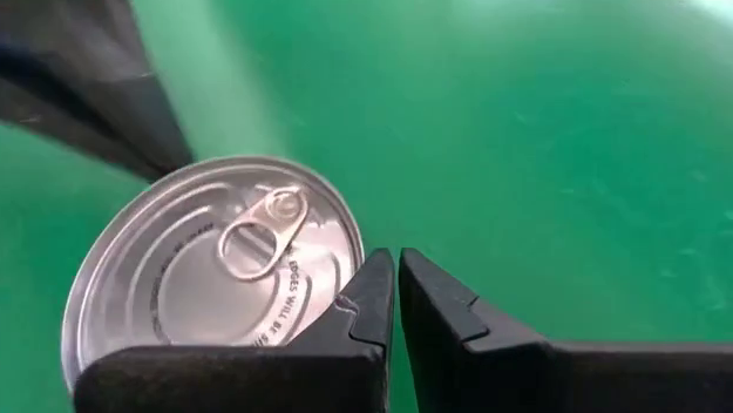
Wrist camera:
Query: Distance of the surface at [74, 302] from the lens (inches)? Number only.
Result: 4.2
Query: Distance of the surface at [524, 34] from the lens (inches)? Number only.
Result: 7.6
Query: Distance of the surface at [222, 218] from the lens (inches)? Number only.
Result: 4.9
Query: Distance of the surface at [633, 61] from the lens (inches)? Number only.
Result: 7.0
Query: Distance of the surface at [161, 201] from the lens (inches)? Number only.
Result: 4.8
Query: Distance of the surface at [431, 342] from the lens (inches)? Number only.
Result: 3.0
